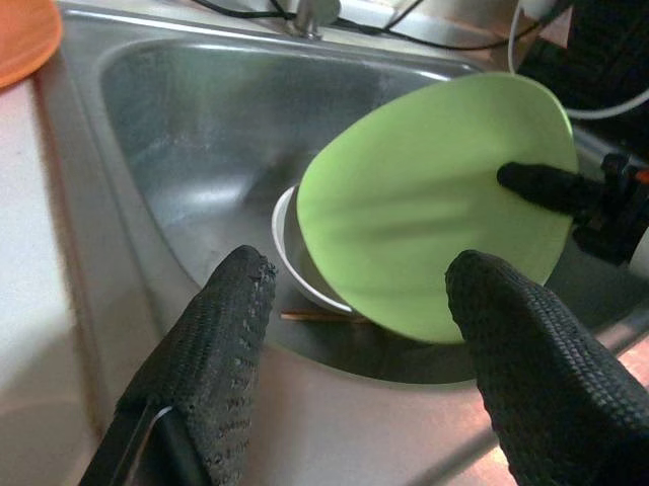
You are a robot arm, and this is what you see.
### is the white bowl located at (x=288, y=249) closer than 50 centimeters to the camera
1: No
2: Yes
2

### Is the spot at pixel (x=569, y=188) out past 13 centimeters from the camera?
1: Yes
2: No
1

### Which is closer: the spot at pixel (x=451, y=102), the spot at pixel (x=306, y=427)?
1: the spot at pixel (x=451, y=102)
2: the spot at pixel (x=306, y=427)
2

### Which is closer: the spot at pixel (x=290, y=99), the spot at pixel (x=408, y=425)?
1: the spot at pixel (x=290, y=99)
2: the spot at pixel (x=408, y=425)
2

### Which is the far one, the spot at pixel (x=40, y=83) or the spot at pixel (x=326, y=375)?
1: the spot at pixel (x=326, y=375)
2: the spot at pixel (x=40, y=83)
2

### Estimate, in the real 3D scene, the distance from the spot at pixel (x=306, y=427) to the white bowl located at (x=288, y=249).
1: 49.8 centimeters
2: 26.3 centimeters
2

